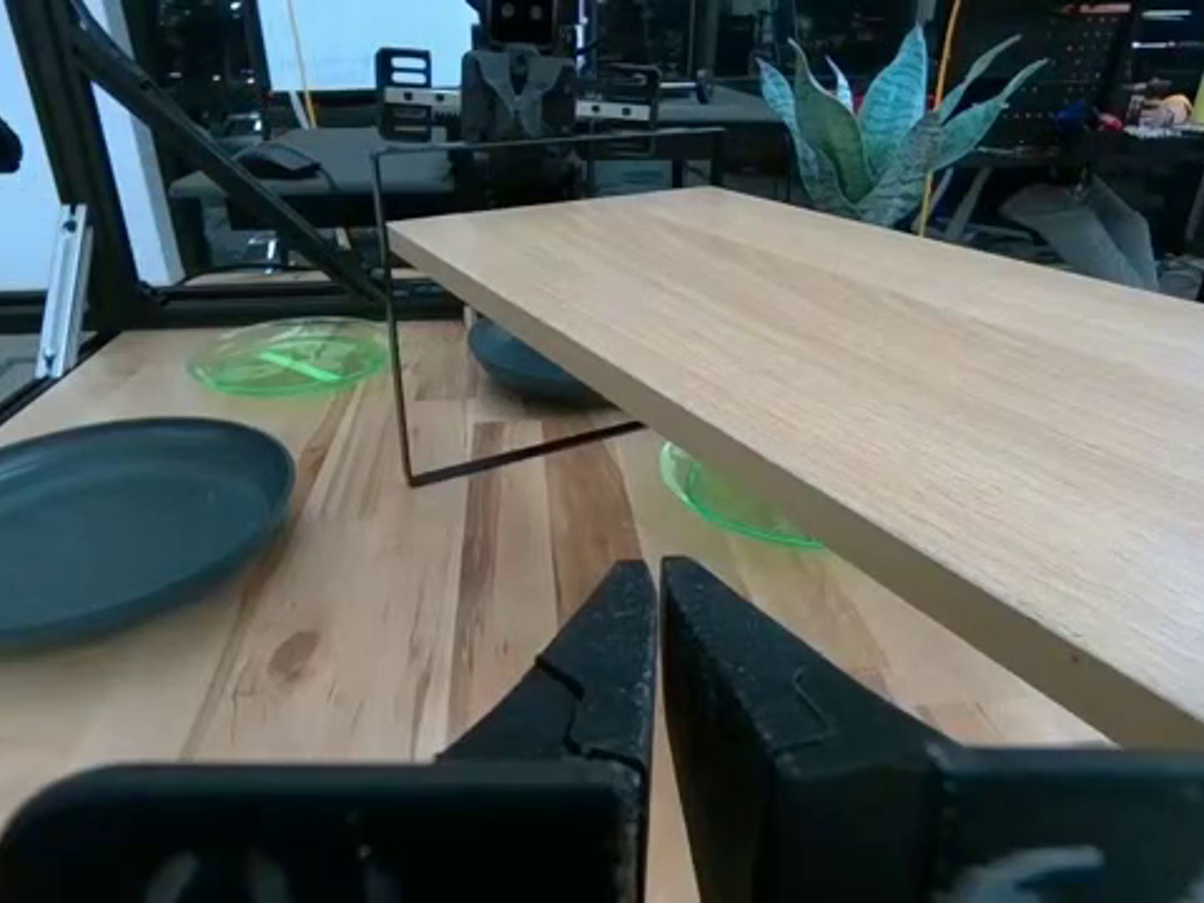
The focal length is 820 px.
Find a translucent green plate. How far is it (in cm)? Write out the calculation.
Location: (279, 359)
Edge pixels: (194, 357), (387, 357)
Span in the image = 387 − 194 = 193 px
Physical span ≈ 15.9 cm
Distance from the camera = focal length × physical span / span in the image = 820 × 15.9 / 193 = 67.6 cm
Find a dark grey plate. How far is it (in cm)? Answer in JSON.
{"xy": [79, 530], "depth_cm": 41.2}
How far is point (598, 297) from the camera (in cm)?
30.1
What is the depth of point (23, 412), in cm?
56.2
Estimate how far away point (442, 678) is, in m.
0.324
